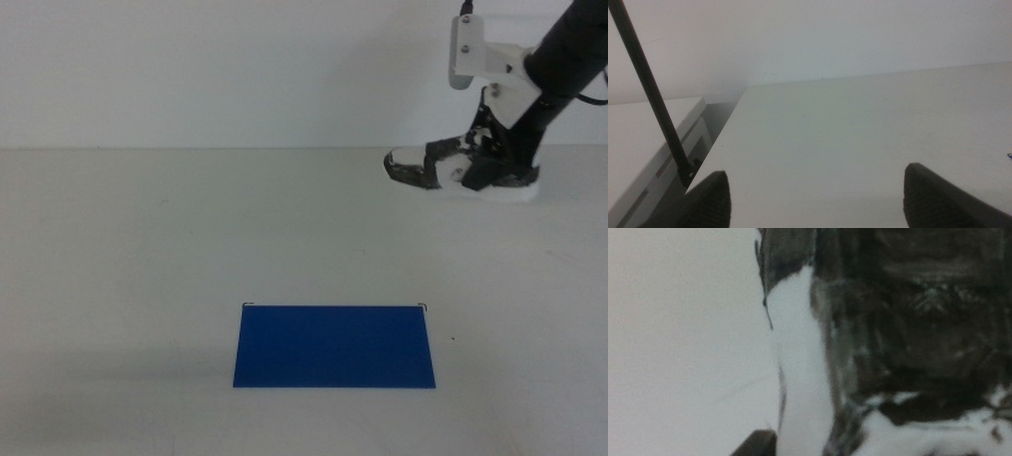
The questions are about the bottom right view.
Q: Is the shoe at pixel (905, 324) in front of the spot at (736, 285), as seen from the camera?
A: Yep
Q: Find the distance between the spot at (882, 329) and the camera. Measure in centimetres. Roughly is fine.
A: 9 cm
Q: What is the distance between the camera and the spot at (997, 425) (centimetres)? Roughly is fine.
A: 8 cm
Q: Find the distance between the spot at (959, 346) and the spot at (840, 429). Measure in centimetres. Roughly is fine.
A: 2 cm
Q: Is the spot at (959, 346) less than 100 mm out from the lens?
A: Yep
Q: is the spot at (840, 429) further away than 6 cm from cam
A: Yep
